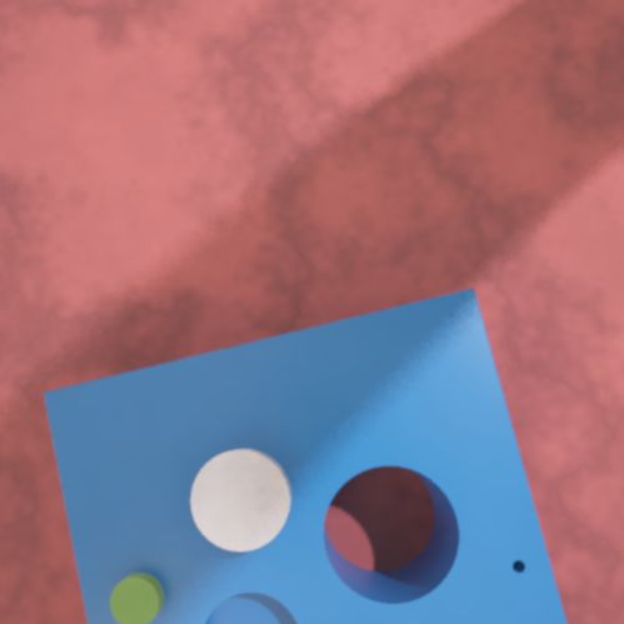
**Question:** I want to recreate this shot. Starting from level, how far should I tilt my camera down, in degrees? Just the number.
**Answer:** 81

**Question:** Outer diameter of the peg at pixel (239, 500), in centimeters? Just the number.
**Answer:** 3

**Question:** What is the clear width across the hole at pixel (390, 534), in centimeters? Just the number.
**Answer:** 4

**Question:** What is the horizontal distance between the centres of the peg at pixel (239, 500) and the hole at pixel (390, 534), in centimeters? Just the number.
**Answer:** 5

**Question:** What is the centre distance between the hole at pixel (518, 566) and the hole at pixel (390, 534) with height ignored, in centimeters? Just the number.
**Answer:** 4

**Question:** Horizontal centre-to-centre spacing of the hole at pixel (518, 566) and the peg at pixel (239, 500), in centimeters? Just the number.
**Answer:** 9

